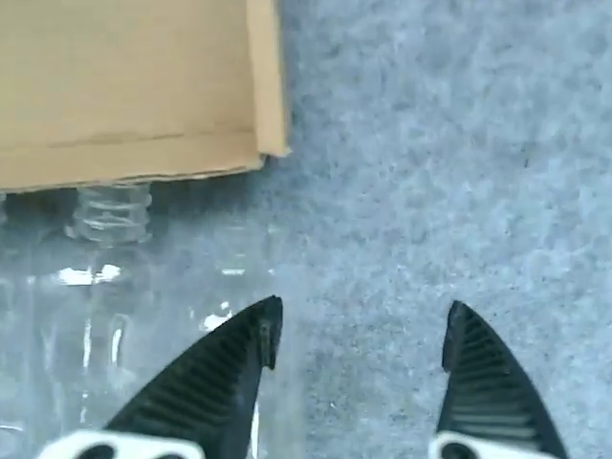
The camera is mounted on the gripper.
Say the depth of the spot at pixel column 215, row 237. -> 14.8 cm
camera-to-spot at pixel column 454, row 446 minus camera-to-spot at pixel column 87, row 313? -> -8.8 cm
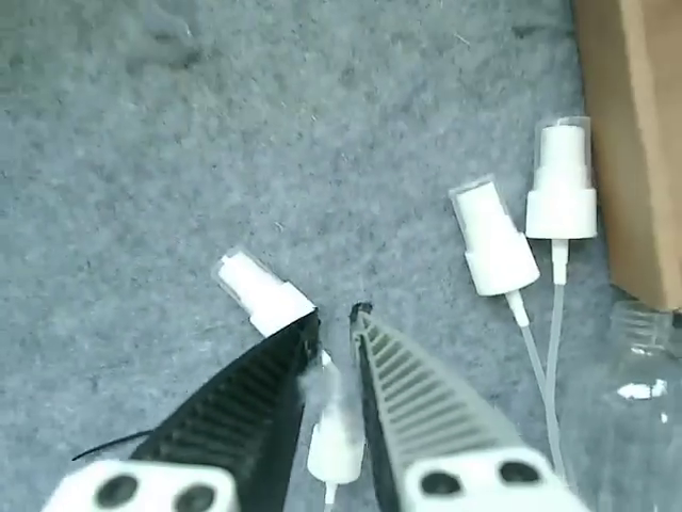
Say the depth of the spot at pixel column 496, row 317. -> 19.0 cm
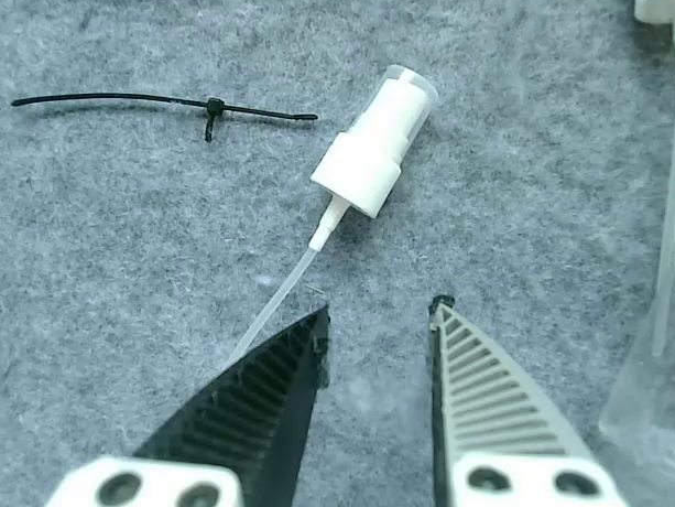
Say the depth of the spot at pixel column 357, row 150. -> 13.9 cm
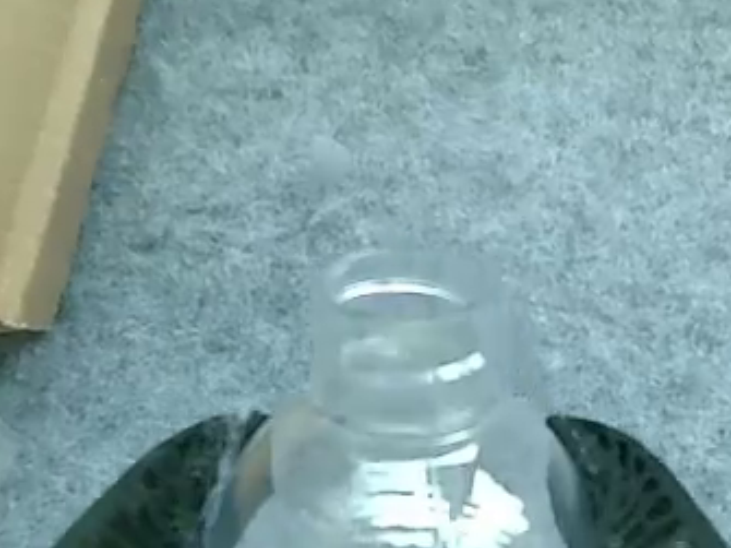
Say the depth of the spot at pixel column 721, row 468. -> 22.6 cm
